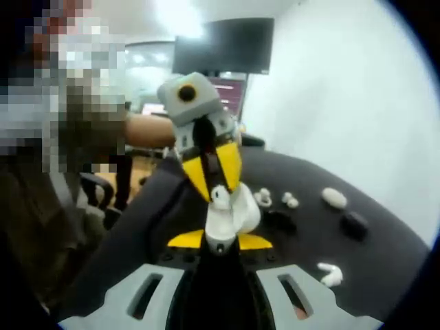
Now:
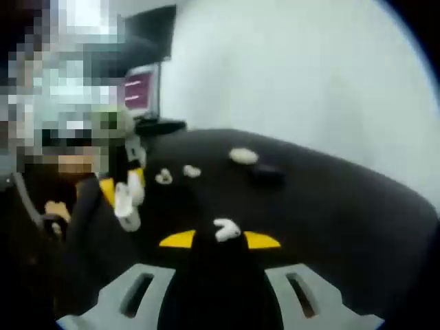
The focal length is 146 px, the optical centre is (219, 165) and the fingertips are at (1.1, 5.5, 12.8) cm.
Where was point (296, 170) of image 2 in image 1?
[380, 227]
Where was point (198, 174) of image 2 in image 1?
[296, 205]
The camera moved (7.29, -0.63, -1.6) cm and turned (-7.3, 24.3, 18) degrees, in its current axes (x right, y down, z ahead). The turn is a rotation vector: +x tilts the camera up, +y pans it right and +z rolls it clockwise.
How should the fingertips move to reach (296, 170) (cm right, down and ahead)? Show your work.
Match in image 1: (380, 227)
Lens distortion: too large to triangulate
Depth by eye ~ 28.3 cm
Right of the camera ~ 16.5 cm
Down from the camera ~ 1.0 cm
From the fingertips = (right, down, depth) - fingertips = (16.5, 1.0, 28.3) - (1.1, 5.5, 12.8) = (15.4, -4.5, 15.5) cm
Would closing now pinch that exact spot? no
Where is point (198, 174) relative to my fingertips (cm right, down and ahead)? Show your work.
Match in image 1: (296, 205)
Lens distortion: too large to triangulate
Depth by eye ~ 25.2 cm
Right of the camera = (x - centre x) * depth / focal length = (198 - 219) * 25.2 / 146 = -3.6 cm
Down from the camera = (y - centre y) * depth / focal length = (174 - 165) * 25.2 / 146 = 1.6 cm
From the fingertips = (right, down, depth) - fingertips = (-3.6, 1.6, 25.2) - (1.1, 5.5, 12.8) = (-4.7, -3.9, 12.4) cm
Would closing now pinch that exact spot? no
